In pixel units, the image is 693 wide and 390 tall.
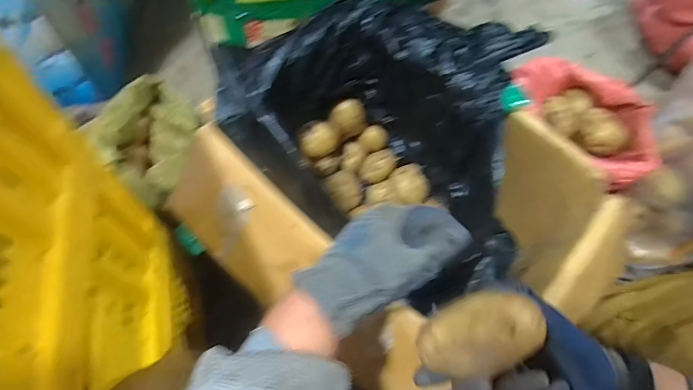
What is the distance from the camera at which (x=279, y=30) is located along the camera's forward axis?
0.70 meters

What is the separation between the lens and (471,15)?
4.256 ft

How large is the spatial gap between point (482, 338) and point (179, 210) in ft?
1.44

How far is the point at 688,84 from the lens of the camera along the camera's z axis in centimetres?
67.7

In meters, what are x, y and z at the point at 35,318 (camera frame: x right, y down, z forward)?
(-0.234, 0.093, 0.307)

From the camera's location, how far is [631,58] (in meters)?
1.08

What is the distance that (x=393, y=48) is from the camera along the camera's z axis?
1.936 ft

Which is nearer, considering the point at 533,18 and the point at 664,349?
the point at 664,349

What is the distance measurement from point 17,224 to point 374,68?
0.53 metres

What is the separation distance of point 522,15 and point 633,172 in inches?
31.71

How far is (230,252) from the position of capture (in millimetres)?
526

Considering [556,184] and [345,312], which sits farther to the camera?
[556,184]

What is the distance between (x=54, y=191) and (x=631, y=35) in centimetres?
135.3

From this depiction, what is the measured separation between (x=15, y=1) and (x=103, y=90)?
22.6 cm

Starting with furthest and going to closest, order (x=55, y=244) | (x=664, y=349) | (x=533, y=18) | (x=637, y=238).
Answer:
1. (x=533, y=18)
2. (x=637, y=238)
3. (x=664, y=349)
4. (x=55, y=244)

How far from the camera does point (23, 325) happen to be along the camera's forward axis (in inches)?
11.64

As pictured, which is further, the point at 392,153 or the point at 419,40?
the point at 392,153

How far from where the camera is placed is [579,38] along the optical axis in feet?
3.90

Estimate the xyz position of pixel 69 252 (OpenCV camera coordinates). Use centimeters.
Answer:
(-24.4, 5.0, 35.9)

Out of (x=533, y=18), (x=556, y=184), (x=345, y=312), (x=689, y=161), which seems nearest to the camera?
(x=345, y=312)

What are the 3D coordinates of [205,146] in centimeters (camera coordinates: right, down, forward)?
(-18.0, -6.2, 51.9)

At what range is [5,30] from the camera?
72.7 centimetres

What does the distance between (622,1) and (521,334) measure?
4.211ft
